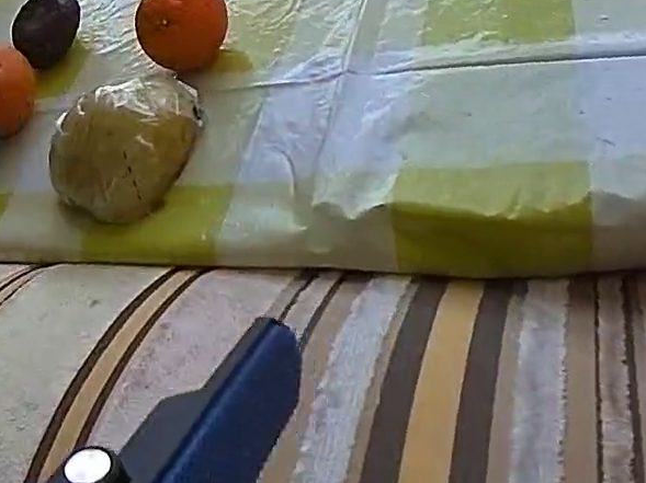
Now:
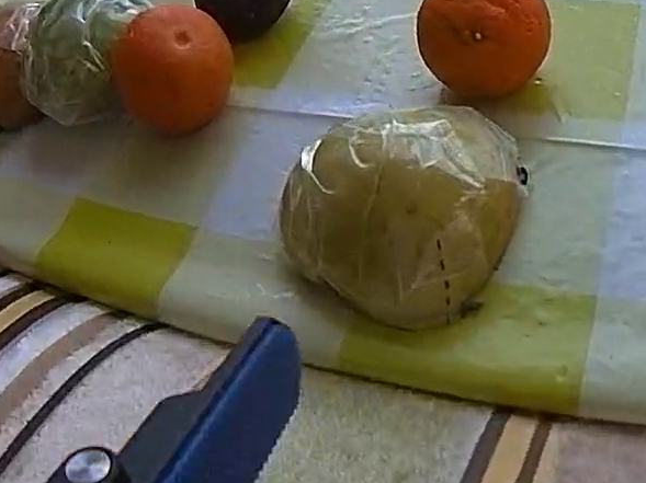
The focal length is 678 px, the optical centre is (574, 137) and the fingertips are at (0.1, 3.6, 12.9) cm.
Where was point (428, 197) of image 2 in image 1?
[117, 125]
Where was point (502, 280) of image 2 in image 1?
[180, 184]
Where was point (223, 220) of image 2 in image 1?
[26, 184]
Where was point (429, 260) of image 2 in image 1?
[120, 166]
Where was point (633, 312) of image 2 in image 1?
[257, 190]
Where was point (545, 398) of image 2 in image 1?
[196, 254]
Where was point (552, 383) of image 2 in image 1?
[198, 243]
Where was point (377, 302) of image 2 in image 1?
[98, 206]
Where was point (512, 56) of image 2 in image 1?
[191, 33]
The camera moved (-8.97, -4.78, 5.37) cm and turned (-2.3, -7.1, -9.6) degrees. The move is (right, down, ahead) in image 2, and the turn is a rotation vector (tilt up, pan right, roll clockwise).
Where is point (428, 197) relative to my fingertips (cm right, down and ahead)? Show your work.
In image 1: (117, 125)
Lens distortion: too large to triangulate
Depth ≈ 14.8 cm
Right of the camera = (x − centre x) × depth ÷ focal length = (428 − 574) × 14.8 ÷ 678 = -3.2 cm
Down from the camera = (y − centre y) × depth ÷ focal length = (197 − 137) × 14.8 ÷ 678 = 1.3 cm
From the fingertips = (right, down, depth) − fingertips = (-3.2, 1.3, 14.8) − (0.1, 3.6, 12.9) = (-3.3, -2.3, 1.9) cm
Would closing now pinch that exact spot? no
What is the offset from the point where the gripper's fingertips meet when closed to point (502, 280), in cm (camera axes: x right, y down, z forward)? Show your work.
In image 1: (180, 184)
Lens distortion: too large to triangulate
Depth ≈ 16.1 cm
Right of the camera = (x − centre x) × depth ÷ focal length = (502 − 574) × 16.1 ÷ 678 = -1.7 cm
Down from the camera = (y − centre y) × depth ÷ focal length = (280 − 137) × 16.1 ÷ 678 = 3.4 cm
From the fingertips = (right, down, depth) − fingertips = (-1.7, 3.4, 16.1) − (0.1, 3.6, 12.9) = (-1.8, -0.2, 3.2) cm
Would closing now pinch that exact spot? no
